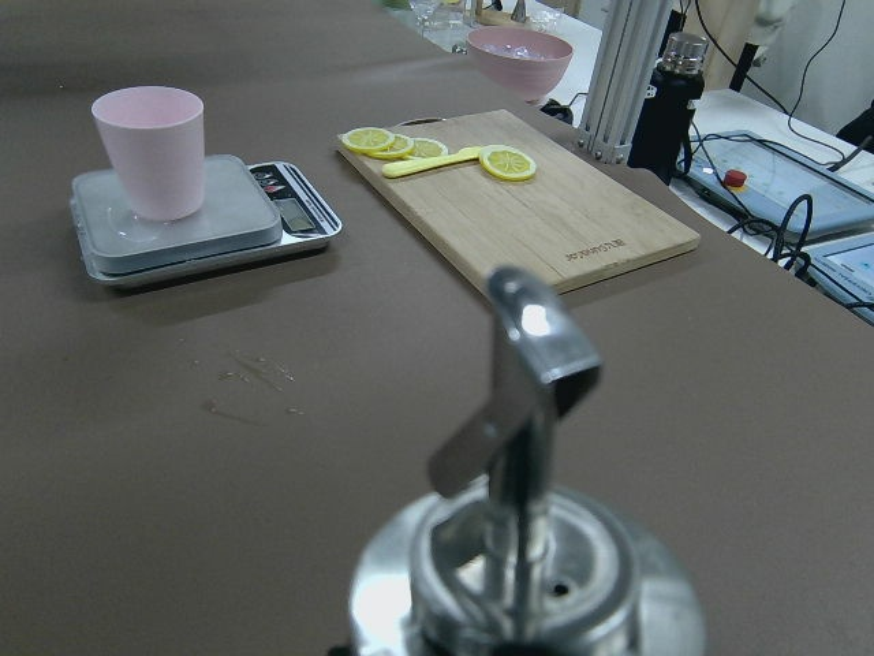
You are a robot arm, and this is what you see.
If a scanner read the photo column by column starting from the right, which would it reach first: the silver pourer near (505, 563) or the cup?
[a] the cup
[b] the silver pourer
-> b
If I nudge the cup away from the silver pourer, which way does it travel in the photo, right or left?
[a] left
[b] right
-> a
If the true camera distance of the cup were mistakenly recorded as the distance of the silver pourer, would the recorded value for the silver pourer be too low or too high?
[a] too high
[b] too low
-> a
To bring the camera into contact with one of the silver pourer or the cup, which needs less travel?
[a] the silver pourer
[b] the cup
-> a
